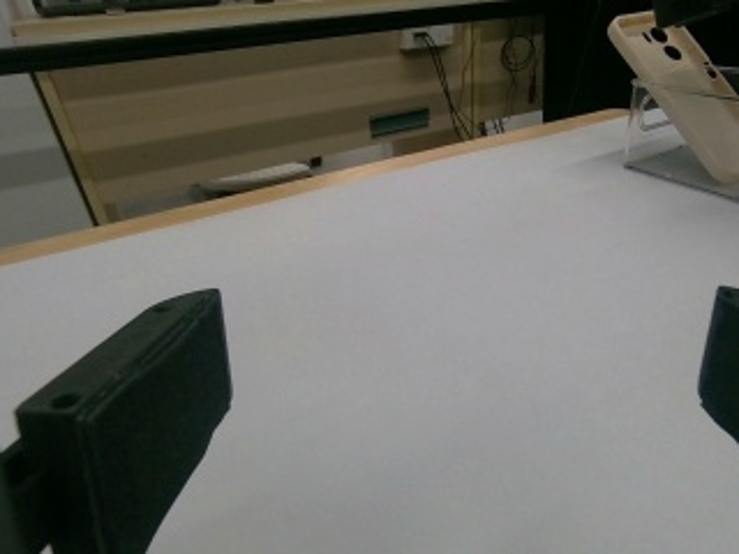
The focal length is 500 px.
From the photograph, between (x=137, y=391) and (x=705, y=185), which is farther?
(x=705, y=185)

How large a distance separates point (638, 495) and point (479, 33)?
165.7cm

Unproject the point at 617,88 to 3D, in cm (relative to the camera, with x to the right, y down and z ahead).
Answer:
(65.5, -49.7, 126.7)

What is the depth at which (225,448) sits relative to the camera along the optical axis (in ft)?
0.662

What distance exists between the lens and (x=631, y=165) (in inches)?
16.34

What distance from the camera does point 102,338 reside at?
279mm

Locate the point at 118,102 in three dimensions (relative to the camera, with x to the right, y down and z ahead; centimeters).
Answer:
(-60.9, -42.7, 127.2)

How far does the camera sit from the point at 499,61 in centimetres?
163.8

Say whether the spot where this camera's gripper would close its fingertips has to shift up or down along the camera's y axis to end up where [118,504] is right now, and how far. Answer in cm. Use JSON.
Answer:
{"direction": "down", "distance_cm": 2.1}

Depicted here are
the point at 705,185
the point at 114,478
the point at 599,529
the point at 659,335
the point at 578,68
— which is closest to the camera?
the point at 114,478

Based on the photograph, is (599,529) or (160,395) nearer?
(160,395)

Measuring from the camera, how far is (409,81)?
1552 millimetres

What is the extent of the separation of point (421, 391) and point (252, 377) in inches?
3.12

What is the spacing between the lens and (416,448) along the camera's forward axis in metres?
0.190

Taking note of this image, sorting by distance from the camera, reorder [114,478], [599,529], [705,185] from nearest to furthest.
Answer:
[114,478]
[599,529]
[705,185]

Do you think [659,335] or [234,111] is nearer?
[659,335]

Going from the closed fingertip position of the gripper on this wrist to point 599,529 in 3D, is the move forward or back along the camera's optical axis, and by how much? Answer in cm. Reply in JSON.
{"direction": "forward", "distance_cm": 4.0}

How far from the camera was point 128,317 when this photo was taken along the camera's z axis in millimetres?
296

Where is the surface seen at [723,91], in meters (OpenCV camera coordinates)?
(0.300, -0.158, 0.398)

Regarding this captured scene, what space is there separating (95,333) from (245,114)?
123.2cm

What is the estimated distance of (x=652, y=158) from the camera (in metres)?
0.404

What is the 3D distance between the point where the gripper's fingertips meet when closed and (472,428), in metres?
0.100

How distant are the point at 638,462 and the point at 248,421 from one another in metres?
0.152

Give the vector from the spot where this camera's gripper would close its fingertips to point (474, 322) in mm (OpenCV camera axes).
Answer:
(36, 16, 142)

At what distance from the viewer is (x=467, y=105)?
1663mm

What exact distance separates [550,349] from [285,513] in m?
0.135

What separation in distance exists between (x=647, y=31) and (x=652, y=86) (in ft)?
0.267
